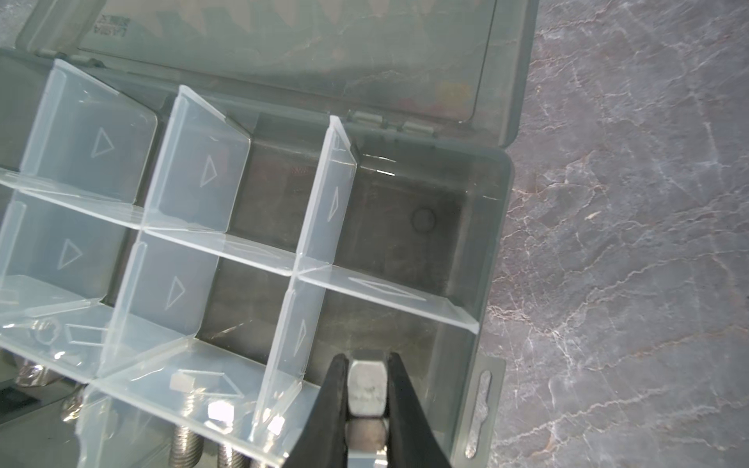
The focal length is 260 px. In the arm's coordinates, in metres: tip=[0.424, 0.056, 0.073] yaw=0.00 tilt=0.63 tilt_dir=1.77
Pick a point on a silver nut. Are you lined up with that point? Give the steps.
Silver nut: at (375, 384)
Spot straight below the gripper: (364, 373)
Error right in the image ≈ 0.006 m
Error up in the image ≈ 0.004 m
Image right, in the arm's axes = (cos(yaw), sin(yaw)) = (cos(0.00), sin(0.00)) = (1.000, 0.000)
Image up, in the arm's axes = (-sin(yaw), cos(yaw)) = (0.000, 1.000)
Move = error right · image right + error up · image up = 0.006 · (1.000, 0.000) + 0.004 · (0.000, 1.000) = (0.006, 0.004) m
New position = tip + move = (0.424, 0.056) + (0.006, 0.004) = (0.430, 0.060) m
Distance to move = √(0.006² + 0.004²) = 0.007 m
Lined up (within 0.02 m)? 0.007 < 0.02, so yes
